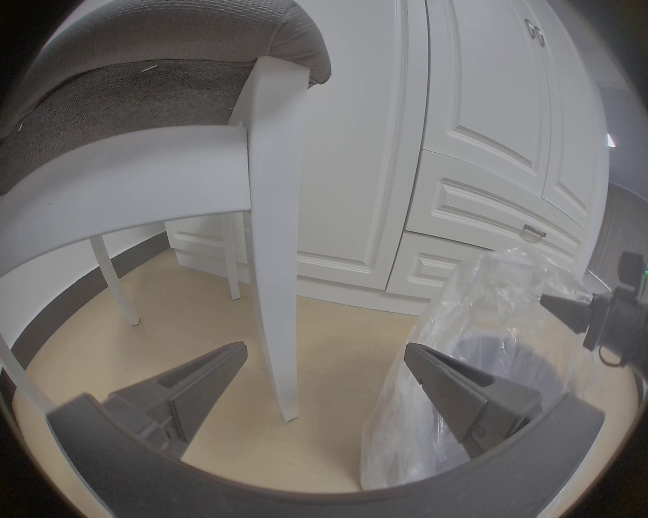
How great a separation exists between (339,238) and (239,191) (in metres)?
0.365

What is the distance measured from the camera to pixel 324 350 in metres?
0.383

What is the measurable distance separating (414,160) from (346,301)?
414 mm

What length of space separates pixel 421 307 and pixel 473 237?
0.823ft

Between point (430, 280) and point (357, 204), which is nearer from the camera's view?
point (357, 204)

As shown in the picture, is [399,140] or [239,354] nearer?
[239,354]

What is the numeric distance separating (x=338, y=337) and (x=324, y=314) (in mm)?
87

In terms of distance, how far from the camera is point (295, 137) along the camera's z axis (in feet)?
0.227

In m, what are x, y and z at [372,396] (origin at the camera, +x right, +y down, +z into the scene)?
(0.098, 0.275, 0.287)

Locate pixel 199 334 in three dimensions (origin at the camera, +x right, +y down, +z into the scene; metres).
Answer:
(-0.315, 0.189, 0.364)

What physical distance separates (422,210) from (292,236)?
0.363 m

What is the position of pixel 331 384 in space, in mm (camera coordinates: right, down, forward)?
(15, 254, 307)

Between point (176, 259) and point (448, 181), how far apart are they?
39.41 inches

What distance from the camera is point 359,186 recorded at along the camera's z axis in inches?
14.21

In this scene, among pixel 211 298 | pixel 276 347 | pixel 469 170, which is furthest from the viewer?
pixel 211 298

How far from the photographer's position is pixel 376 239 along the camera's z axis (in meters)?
0.408

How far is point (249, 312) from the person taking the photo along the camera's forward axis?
46.0 cm

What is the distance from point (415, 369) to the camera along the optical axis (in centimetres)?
7.6

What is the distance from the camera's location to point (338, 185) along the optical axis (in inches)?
14.53

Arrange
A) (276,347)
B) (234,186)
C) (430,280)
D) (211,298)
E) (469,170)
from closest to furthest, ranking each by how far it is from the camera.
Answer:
(234,186) < (276,347) < (469,170) < (430,280) < (211,298)

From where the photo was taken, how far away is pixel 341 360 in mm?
362

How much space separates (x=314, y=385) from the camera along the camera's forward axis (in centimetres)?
30.4

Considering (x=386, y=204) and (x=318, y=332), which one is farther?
(x=318, y=332)
